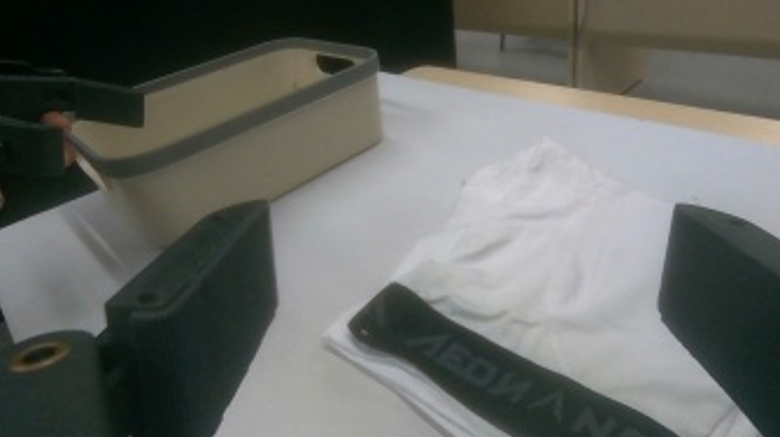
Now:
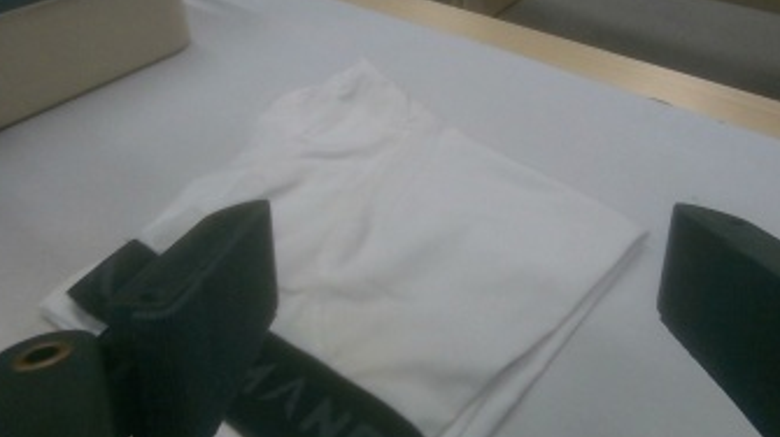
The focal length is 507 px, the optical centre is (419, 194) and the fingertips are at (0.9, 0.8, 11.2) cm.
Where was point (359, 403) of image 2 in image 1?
[619, 412]
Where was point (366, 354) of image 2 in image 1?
[611, 375]
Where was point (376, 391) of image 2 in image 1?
[631, 404]
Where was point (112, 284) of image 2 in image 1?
[385, 316]
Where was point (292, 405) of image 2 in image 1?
[559, 412]
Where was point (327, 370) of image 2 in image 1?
[579, 387]
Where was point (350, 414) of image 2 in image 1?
[614, 421]
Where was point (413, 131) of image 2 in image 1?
[601, 194]
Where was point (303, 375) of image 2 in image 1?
[560, 389]
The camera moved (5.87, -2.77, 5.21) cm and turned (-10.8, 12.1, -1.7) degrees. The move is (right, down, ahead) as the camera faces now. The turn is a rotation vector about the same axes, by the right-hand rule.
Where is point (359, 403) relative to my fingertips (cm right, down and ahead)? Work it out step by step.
Same point in image 1: (619, 412)
Lens distortion: small
Without the rotation = (619, 412) rotated by (10.8, -12.1, 1.7) degrees = (491, 301)
Parallax in x = 491 − 359 = 132 px
Pixels from centre = 491 − 419 = 72 px
Depth = (focal length × move right − pixels from centre × move ahead) ÷ parallax = (507 × 5.87 − 72 × 5.21) ÷ 132 = (2976.09 − 375.12) ÷ 132 = 2600.97 ÷ 132 = 19.7 cm
Right of the camera = (x − centre x) × depth ÷ focal length = (359 − 419) × 19.7 ÷ 507 = -2.3 cm
Down from the camera = (y − centre y) × depth ÷ focal length = (403 − 194) × 19.7 ÷ 507 = 8.1 cm
Offset = (right, down, depth) − fingertips = (-2.3, 8.1, 19.7) − (0.9, 0.8, 11.2) = (-3.2, 7.3, 8.5) cm
Is that point where the fingertips would close? no
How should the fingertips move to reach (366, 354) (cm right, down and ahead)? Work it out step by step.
Same point in image 1: (611, 375)
Lens distortion: small
Without the rotation = (611, 375) rotated by (10.8, -12.1, 1.7) degrees = (486, 270)
Parallax in x = 486 − 366 = 120 px
Pixels from centre = 486 − 419 = 67 px
Depth = (focal length × move right − pixels from centre × move ahead) ÷ parallax = (507 × 5.87 − 67 × 5.21) ÷ 120 = (2976.09 − 349.07) ÷ 120 = 2627.02 ÷ 120 = 21.9 cm
Right of the camera = (x − centre x) × depth ÷ focal length = (366 − 419) × 21.9 ÷ 507 = -2.3 cm
Down from the camera = (y − centre y) × depth ÷ focal length = (354 − 194) × 21.9 ÷ 507 = 6.9 cm
Offset = (right, down, depth) − fingertips = (-2.3, 6.9, 21.9) − (0.9, 0.8, 11.2) = (-3.2, 6.1, 10.7) cm
Is that point where the fingertips would close? no
